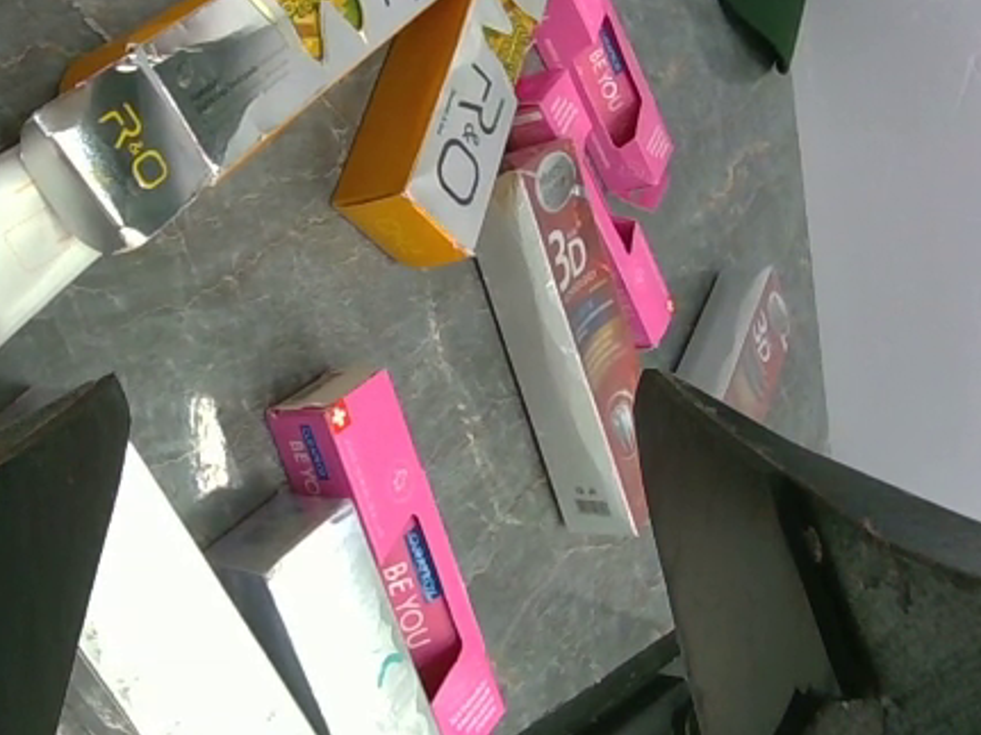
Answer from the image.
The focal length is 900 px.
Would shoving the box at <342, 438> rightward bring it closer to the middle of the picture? yes
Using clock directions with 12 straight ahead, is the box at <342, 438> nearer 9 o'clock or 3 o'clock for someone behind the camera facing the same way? 9 o'clock
